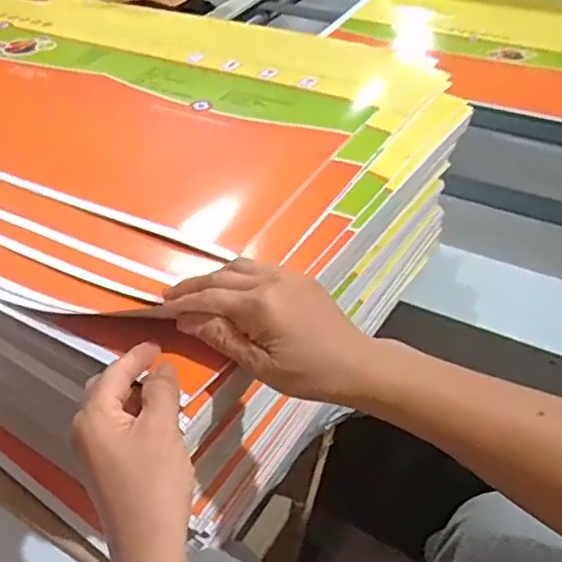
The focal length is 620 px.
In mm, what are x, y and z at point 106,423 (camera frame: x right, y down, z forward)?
(-95, 78, 319)

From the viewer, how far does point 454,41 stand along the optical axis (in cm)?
144.6

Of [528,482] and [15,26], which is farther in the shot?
[15,26]

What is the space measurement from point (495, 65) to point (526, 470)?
1156 mm

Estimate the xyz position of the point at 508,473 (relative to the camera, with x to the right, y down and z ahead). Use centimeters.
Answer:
(12.7, 11.2, 37.6)

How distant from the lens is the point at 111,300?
1.465ft

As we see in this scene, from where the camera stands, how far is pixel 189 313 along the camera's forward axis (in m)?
0.39

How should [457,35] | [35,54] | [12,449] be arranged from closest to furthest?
[12,449]
[35,54]
[457,35]

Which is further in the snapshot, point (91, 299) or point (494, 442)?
point (91, 299)

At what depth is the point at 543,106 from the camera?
54.46 inches

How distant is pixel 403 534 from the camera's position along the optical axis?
4.097 feet

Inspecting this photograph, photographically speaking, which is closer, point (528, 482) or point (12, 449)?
point (528, 482)

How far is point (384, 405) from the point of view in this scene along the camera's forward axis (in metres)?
0.38

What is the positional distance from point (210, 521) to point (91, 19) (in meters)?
0.74

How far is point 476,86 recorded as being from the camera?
142.2 centimetres

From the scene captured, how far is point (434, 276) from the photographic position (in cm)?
80.2

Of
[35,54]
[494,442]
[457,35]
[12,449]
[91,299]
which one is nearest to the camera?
[494,442]

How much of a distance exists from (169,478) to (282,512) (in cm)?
65.0

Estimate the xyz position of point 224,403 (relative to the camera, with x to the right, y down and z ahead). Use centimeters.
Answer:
(-4.6, 9.8, 48.1)

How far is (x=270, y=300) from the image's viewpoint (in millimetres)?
372

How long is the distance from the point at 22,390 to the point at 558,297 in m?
0.60

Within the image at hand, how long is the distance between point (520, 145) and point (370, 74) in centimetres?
45.1

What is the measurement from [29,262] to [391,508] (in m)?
1.00
